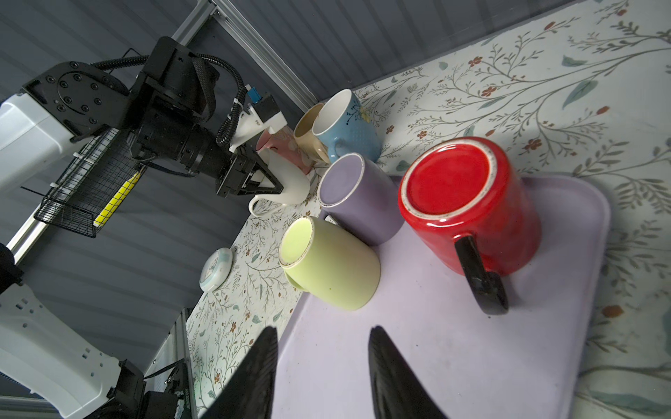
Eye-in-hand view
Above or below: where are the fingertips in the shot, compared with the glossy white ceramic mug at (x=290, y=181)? Below
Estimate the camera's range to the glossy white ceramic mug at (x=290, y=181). Approx. 43.3 centimetres
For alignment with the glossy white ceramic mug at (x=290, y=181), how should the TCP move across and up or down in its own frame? 5.6 centimetres to the left; 7.2 centimetres down
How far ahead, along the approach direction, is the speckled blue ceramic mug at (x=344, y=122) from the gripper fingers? Approx. 28.8 centimetres
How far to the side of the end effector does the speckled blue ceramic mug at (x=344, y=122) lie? 3.4 centimetres to the right
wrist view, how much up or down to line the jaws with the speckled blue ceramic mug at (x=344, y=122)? 3.4 centimetres up
